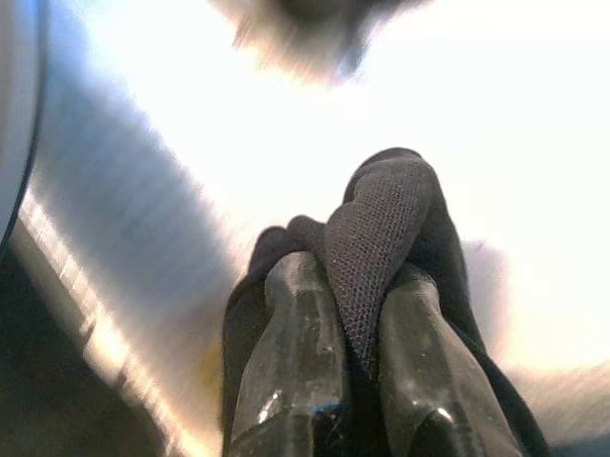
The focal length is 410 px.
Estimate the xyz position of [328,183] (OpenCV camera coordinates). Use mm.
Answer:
(10, -20, 179)

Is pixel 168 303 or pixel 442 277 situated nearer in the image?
pixel 442 277

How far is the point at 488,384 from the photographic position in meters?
0.062

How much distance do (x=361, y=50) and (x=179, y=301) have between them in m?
0.144

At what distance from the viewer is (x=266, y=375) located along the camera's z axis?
0.061m

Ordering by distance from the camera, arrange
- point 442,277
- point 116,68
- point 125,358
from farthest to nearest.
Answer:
point 125,358 > point 116,68 > point 442,277

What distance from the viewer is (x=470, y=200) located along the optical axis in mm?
181

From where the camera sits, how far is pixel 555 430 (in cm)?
24.3

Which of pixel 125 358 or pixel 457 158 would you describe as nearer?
pixel 457 158

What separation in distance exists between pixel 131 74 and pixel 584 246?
215 millimetres

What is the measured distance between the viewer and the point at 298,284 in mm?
74

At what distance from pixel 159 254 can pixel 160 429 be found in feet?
0.403

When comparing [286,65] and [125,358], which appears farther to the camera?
[125,358]

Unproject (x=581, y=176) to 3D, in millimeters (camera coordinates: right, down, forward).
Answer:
(122, -23, 178)

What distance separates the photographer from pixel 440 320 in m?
0.068

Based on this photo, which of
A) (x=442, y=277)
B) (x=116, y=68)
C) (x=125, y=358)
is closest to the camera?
(x=442, y=277)

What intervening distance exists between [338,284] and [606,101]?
16.5cm

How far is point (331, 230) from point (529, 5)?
0.467 ft

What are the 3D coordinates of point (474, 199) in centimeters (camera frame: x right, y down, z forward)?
(7.6, -1.3, 18.1)

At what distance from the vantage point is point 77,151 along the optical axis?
0.172 m

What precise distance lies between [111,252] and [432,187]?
158mm

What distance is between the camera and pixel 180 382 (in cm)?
23.3

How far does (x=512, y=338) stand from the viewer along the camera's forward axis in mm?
211
